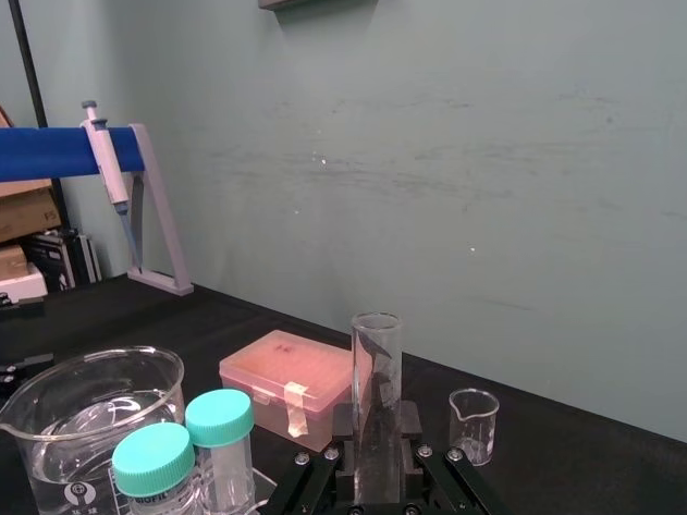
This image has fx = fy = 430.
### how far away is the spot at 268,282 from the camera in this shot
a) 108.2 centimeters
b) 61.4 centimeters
a

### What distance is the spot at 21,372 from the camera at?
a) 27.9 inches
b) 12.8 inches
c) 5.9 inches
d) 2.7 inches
b

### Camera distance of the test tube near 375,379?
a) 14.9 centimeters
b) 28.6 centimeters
a

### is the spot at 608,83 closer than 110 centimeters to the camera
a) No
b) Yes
b

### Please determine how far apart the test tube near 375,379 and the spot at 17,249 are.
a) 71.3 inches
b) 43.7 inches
a

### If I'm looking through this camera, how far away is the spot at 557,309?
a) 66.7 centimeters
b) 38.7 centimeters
a

